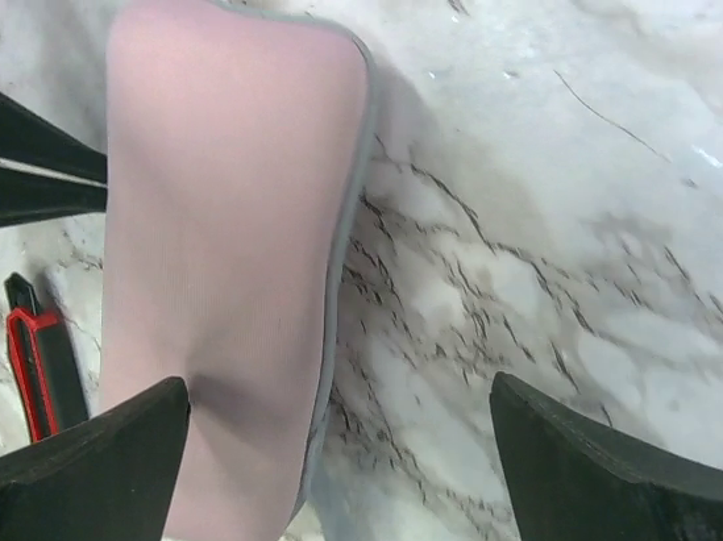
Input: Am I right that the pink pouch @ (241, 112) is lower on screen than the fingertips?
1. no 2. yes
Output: 1.
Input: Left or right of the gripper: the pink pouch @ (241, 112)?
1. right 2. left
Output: 2.
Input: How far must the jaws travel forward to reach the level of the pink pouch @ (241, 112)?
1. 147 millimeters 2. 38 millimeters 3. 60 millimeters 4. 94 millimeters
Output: 2.
